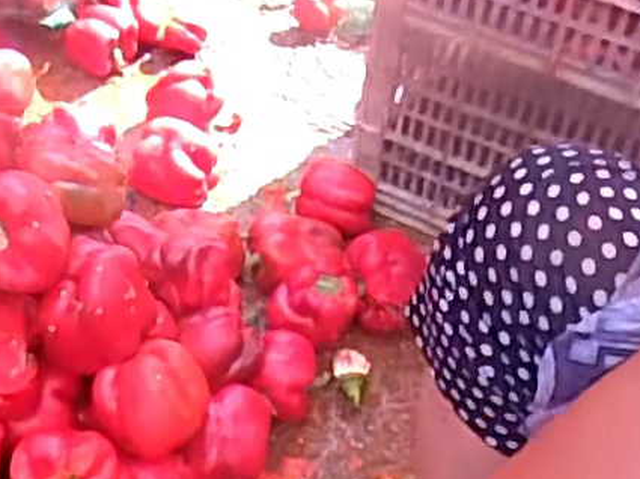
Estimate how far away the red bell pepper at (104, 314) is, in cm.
70.9
